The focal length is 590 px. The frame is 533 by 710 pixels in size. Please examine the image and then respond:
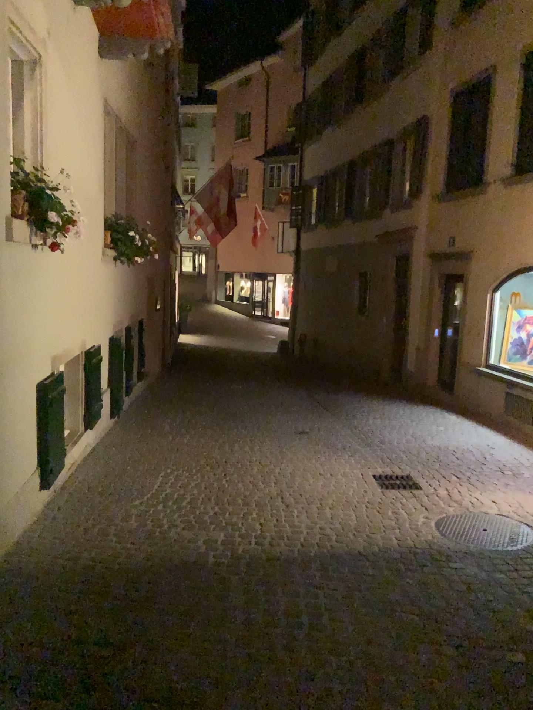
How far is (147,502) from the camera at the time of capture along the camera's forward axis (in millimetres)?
4648

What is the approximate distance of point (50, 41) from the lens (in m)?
4.37

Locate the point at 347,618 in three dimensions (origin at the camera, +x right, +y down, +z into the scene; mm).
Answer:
(424, 1411, 3070)

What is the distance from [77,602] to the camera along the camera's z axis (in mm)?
3111

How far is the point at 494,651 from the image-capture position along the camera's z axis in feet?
9.31

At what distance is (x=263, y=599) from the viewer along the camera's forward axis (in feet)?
10.7

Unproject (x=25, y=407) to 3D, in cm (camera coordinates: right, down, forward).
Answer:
(-162, 41, 397)

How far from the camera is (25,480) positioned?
3.93 metres

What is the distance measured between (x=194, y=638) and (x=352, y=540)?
160cm

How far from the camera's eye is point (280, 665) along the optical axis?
2.64 m

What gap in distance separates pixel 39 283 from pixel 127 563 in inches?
77.1

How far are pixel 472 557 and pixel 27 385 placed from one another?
3.20 metres

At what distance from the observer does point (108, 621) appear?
2941 mm

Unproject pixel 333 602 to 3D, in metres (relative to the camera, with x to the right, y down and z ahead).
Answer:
(0.37, 1.40, 3.24)

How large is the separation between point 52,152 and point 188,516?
113 inches

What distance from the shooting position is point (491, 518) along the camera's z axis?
4637mm
